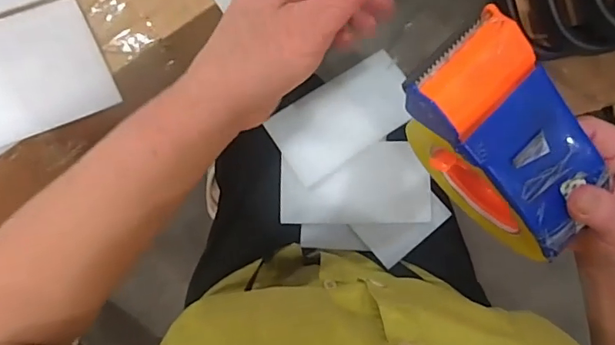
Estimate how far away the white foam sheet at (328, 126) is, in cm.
47.3
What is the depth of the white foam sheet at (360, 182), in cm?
47.0
